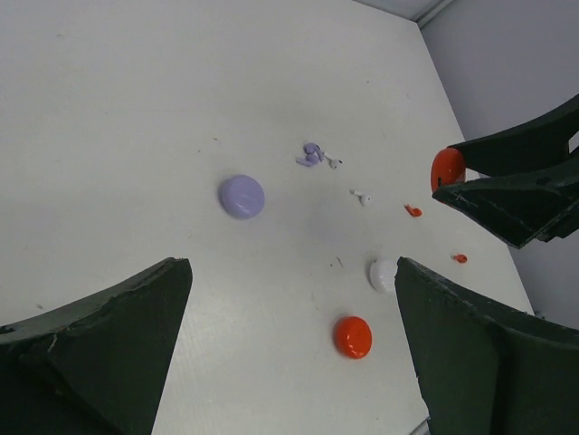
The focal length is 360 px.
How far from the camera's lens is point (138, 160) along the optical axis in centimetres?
34.8

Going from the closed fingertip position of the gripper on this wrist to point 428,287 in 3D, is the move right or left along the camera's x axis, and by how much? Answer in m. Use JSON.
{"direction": "right", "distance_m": 0.043}

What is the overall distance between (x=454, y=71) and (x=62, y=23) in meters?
0.782

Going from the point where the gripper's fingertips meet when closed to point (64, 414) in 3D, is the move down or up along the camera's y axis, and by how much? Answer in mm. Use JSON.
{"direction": "down", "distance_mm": 22}

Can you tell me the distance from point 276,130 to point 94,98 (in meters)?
0.213

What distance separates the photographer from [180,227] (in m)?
0.353

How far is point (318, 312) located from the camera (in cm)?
42.0

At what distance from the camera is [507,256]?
0.736 meters

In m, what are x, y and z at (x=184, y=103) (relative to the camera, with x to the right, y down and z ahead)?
(-0.119, -0.132, 0.397)

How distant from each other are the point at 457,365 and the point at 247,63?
1.524 feet

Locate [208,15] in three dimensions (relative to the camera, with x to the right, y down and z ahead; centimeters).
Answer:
(-10.6, -26.6, 45.7)

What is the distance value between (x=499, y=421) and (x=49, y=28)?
17.40 inches

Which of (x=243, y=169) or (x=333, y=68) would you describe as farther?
(x=333, y=68)

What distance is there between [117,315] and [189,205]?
0.935 ft

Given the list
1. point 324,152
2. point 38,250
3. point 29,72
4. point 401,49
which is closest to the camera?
point 38,250

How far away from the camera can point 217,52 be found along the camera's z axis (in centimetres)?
44.8

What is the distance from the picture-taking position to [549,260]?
727mm

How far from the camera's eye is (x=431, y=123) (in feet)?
2.351

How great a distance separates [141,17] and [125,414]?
1.419ft

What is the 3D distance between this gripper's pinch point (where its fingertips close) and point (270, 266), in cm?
25.4

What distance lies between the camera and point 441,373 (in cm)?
10.1

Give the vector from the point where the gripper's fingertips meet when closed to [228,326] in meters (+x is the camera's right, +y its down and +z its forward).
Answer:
(-0.061, 0.087, 0.202)

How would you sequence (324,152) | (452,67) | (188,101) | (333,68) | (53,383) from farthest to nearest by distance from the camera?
(452,67)
(333,68)
(324,152)
(188,101)
(53,383)

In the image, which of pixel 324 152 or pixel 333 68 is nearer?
pixel 324 152

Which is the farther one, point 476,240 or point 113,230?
point 476,240

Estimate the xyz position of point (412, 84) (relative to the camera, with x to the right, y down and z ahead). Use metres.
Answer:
(0.251, -0.278, 0.720)

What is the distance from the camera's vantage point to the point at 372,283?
0.481 m
